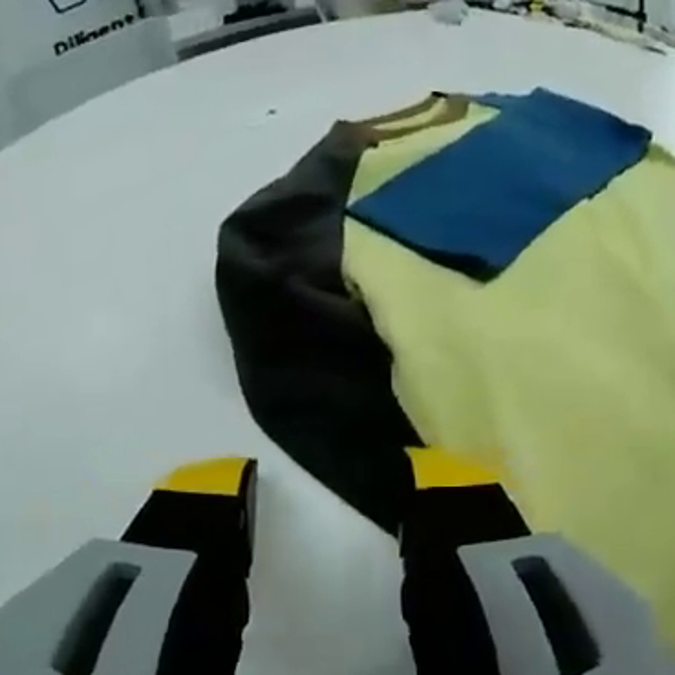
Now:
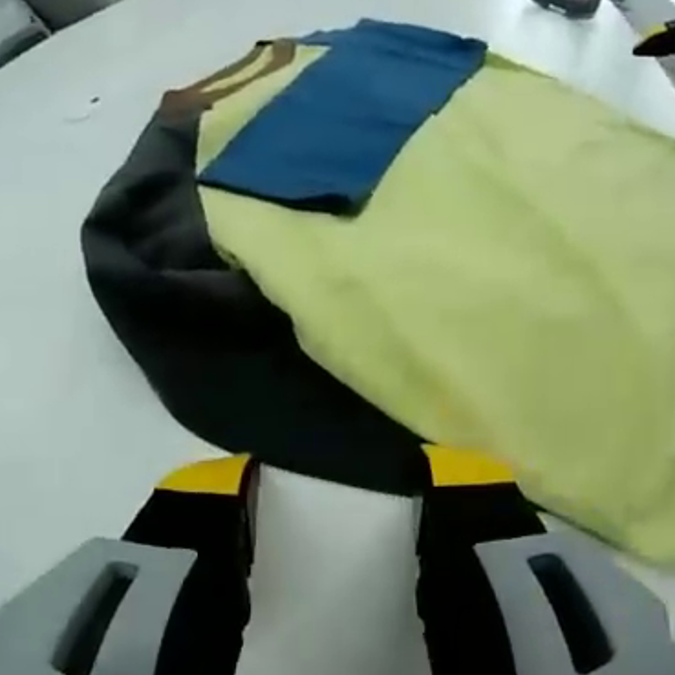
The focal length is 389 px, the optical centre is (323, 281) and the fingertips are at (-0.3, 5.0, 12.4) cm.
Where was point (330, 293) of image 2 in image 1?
[437, 347]
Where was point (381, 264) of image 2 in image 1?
[496, 333]
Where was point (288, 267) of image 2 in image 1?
[406, 312]
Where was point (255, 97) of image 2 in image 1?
[419, 145]
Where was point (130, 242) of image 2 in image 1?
[265, 249]
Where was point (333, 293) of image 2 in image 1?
[441, 348]
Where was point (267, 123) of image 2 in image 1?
[426, 173]
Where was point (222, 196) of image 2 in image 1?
[365, 231]
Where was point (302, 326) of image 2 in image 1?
[401, 369]
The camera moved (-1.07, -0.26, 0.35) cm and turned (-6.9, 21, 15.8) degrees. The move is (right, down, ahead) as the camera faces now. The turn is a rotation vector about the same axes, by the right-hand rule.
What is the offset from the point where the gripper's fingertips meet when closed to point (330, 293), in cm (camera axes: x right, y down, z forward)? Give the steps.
In image 1: (437, 347)
Lens distortion: too large to triangulate
Estimated depth ~ 15.5 cm
Right of the camera = (x - centre x) * depth / focal length = (330 - 323) * 15.5 / 389 = 0.3 cm
Down from the camera = (y - centre y) * depth / focal length = (293 - 281) * 15.5 / 389 = 0.5 cm
Offset = (right, down, depth) - fingertips = (0.3, 0.5, 15.5) - (-0.3, 5.0, 12.4) = (0.6, -4.5, 3.1) cm
Between the fingers? no
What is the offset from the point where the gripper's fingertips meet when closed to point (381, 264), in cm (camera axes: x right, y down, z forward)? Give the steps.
In image 1: (496, 333)
Lens distortion: too large to triangulate
Estimated depth ~ 16.7 cm
Right of the camera = (x - centre x) * depth / focal length = (381 - 323) * 16.7 / 389 = 2.5 cm
Down from the camera = (y - centre y) * depth / focal length = (264 - 281) * 16.7 / 389 = -0.7 cm
Offset = (right, down, depth) - fingertips = (2.5, -0.7, 16.7) - (-0.3, 5.0, 12.4) = (2.8, -5.7, 4.3) cm
Between the fingers? no
